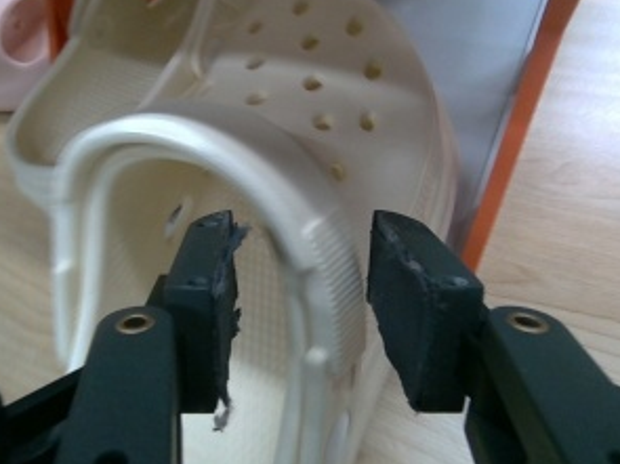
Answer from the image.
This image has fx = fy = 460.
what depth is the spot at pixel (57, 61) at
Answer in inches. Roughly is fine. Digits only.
9

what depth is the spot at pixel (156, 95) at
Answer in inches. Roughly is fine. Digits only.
8

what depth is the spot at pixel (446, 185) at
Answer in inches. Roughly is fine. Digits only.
7

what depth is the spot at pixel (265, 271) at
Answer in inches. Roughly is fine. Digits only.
8

